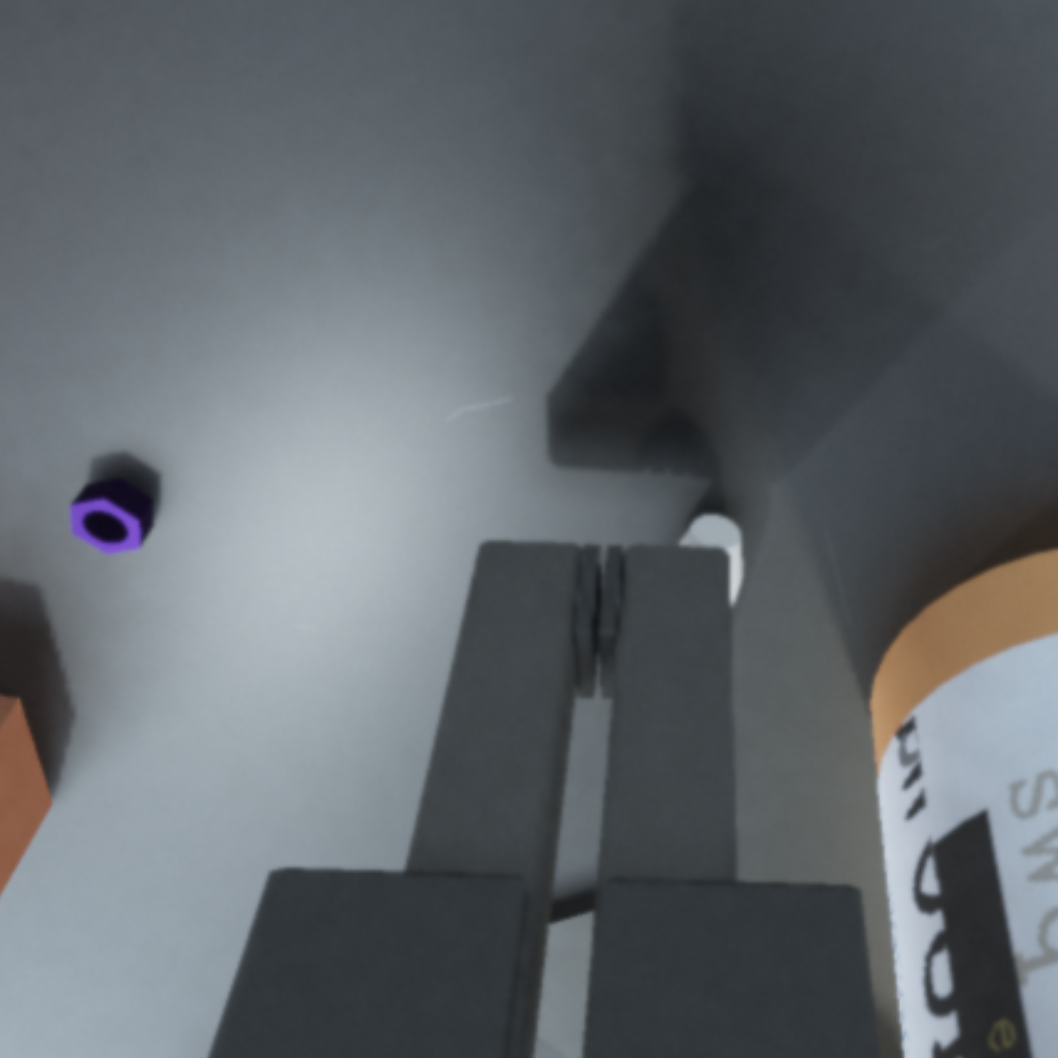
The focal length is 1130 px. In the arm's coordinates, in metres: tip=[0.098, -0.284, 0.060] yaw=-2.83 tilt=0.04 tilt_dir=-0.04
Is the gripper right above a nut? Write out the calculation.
Nut: at (110, 526)
Spot straight below the gripper: (615, 508)
Error right in the image ≈ -0.074 m
Error up in the image ≈ -0.008 m
Image right, in the arm's axes = (cos(yaw), sin(yaw)) = (cos(-2.83), sin(-2.83)) = (-0.952, -0.307)
Image up, in the arm's axes = (-sin(yaw), cos(yaw)) = (0.307, -0.952)
Move = error right · image right + error up · image up = -0.074 · (-0.952, -0.307) + (-0.008) · (0.307, -0.952) = (0.068, 0.030) m
New position = tip + move = (0.098, -0.284) + (0.068, 0.030) = (0.166, -0.254) m
Distance to move = √(0.068² + 0.030²) = 0.074 m
Lined up (within 0.02 m)? 0.074 ≥ 0.02, so no
